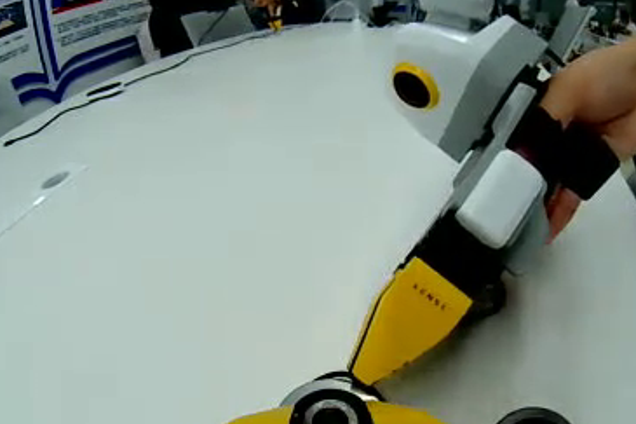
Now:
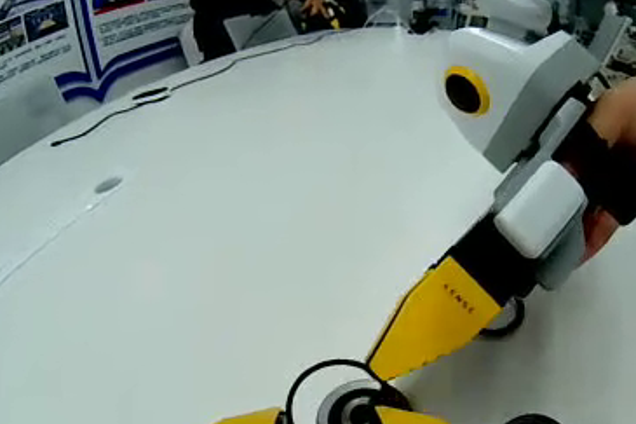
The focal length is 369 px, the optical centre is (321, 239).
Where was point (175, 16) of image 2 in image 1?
[133, 15]
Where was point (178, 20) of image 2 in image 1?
[136, 18]
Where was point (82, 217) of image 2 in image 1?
[31, 214]
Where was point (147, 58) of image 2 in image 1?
[104, 58]
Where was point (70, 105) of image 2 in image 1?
[26, 107]
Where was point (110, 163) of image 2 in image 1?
[62, 160]
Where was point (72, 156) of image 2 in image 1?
[24, 154]
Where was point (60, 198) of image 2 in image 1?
[10, 196]
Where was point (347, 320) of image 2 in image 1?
[310, 309]
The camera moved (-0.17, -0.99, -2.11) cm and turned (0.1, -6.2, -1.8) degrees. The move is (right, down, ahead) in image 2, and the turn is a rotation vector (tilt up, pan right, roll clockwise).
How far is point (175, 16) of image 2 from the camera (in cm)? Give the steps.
In image 1: (133, 15)
Lens distortion: too large to triangulate
Depth ~ 209.4 cm
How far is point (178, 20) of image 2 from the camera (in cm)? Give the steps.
In image 1: (136, 18)
Lens distortion: too large to triangulate
Depth ~ 213.3 cm
